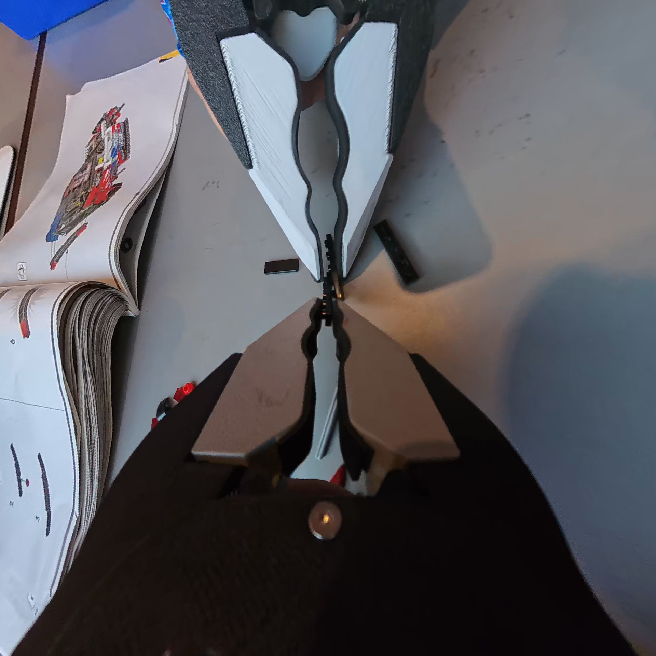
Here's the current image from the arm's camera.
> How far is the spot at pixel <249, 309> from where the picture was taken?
18.4 cm from the camera.
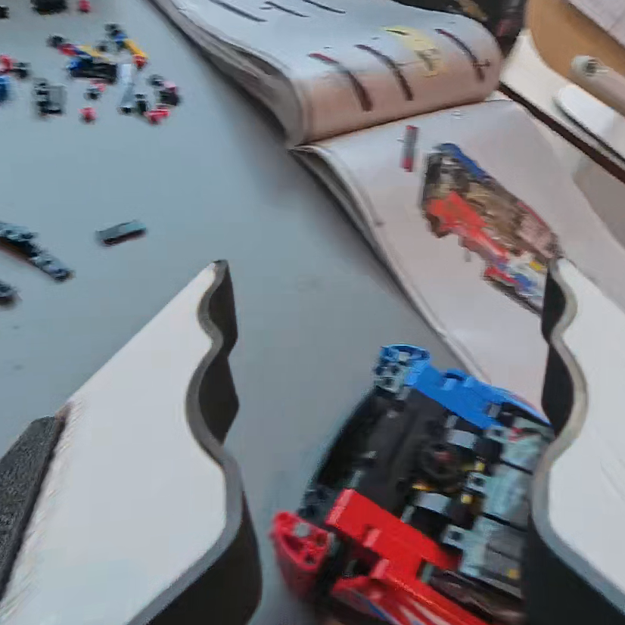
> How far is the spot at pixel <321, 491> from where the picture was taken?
24.8 cm from the camera.
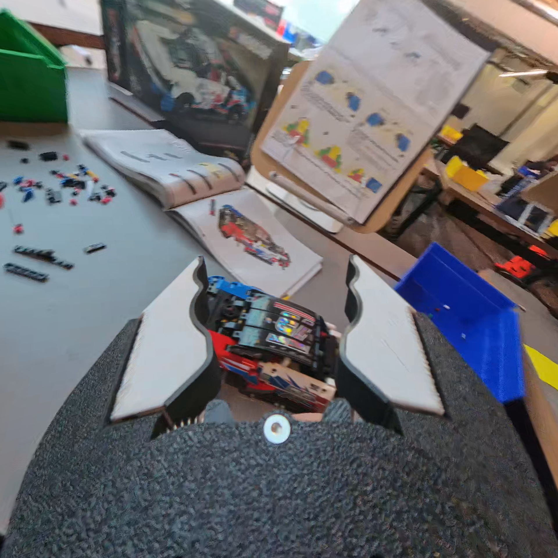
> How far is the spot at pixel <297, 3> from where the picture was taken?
470.0 cm from the camera.
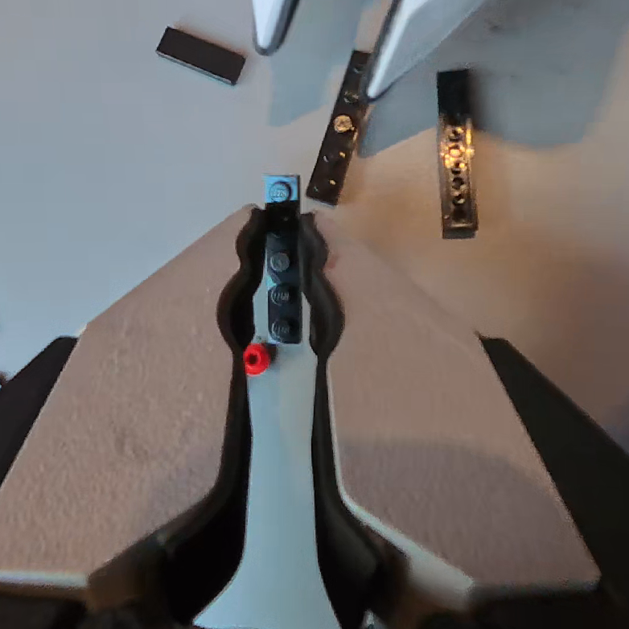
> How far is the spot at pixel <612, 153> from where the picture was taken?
15.8 cm from the camera.
